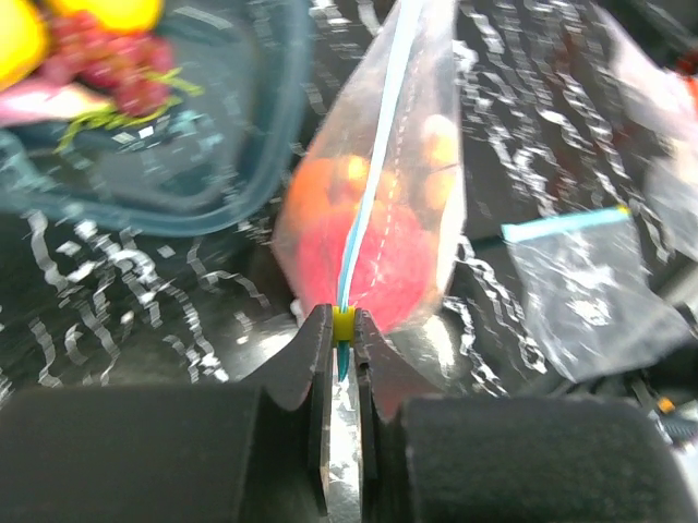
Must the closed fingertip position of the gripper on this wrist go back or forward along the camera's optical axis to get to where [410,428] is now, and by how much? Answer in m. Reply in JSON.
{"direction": "back", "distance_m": 0.108}

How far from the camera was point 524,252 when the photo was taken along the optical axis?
0.441 metres

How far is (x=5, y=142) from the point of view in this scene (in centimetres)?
31.9

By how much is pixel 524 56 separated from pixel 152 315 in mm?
511

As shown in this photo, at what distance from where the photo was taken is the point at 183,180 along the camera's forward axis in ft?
1.179

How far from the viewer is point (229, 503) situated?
0.037 meters

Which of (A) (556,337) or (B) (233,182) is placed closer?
(B) (233,182)

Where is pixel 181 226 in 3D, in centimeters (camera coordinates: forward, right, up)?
(27.9, -11.1, 2.6)

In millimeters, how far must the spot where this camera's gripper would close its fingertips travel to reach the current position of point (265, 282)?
232

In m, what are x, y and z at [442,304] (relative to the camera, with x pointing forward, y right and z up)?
(0.426, 0.092, -0.039)

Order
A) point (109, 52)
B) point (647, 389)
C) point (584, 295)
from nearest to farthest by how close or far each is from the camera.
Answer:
point (109, 52) < point (584, 295) < point (647, 389)

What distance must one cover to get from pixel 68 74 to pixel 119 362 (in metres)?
0.212

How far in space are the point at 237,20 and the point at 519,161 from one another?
0.336 meters

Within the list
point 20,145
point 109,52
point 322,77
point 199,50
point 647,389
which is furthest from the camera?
point 647,389

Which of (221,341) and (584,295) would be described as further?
(584,295)

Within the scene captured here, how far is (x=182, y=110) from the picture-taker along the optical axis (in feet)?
1.207

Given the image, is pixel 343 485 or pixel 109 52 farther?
pixel 343 485

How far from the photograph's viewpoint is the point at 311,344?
0.353 feet

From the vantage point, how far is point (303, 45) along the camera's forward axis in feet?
1.073

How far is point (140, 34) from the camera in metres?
0.319

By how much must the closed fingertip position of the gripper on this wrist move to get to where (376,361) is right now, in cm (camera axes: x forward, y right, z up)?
(-5.2, 0.8, -0.3)

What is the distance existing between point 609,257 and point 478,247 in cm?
18.6

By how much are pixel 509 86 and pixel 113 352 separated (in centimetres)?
49.9

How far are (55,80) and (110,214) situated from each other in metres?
0.117

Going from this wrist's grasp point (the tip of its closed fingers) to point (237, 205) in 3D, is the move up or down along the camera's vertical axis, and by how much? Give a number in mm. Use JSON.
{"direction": "up", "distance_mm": 61}

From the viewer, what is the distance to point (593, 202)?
52.0cm

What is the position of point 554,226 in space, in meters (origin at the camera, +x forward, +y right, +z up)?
(0.466, 0.225, 0.043)
